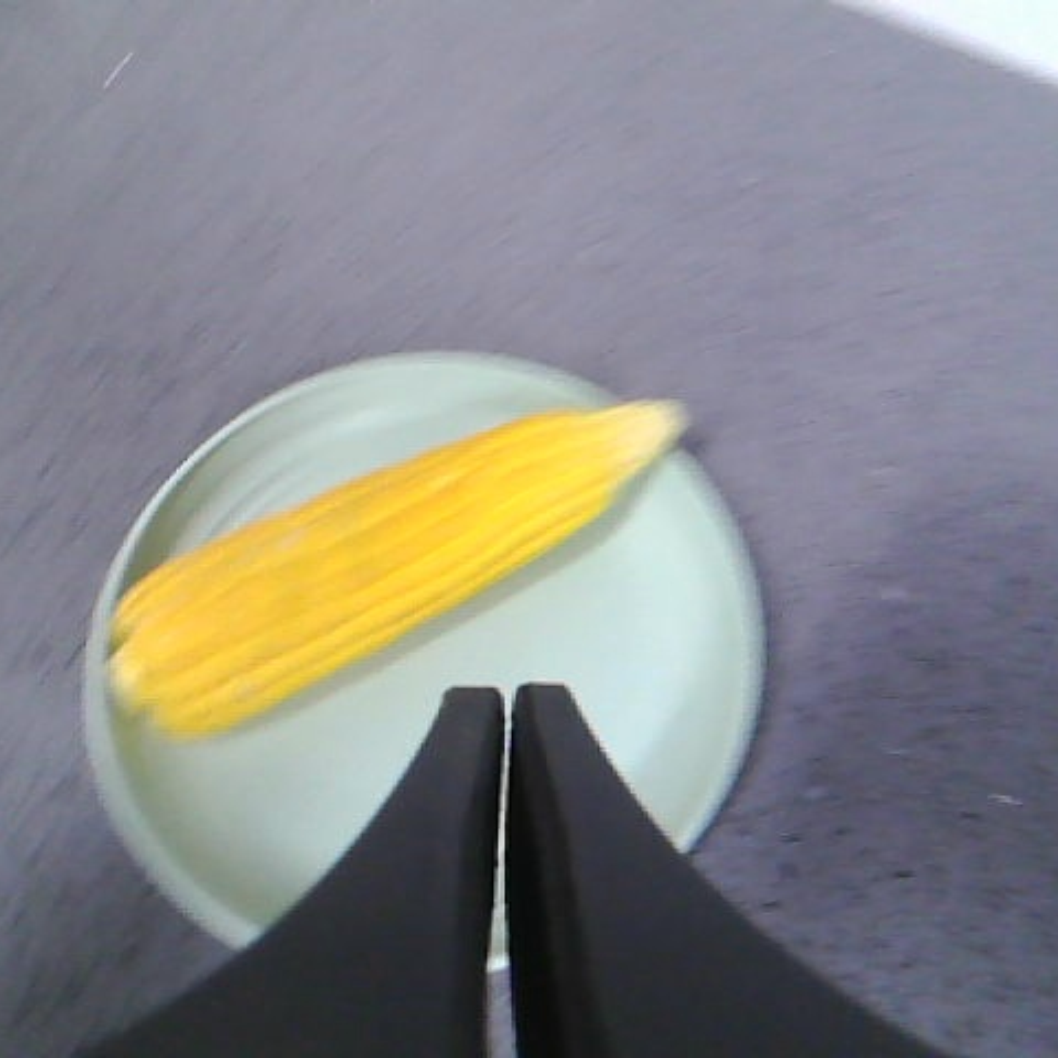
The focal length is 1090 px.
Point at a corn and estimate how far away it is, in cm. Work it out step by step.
Pixel: (294, 596)
Edges: (113, 687), (675, 406)
Apparent span = √((675 - 113)² + (687 - 406)²) = 628 px
Physical span ≈ 18.8 cm
Depth = focal length · physical span / apparent span = 1090 · 18.8 / 628 = 32.6 cm
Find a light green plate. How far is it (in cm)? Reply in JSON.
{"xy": [640, 616], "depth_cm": 34.1}
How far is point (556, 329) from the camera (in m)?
0.42
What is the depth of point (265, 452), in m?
0.36
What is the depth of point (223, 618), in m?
0.30
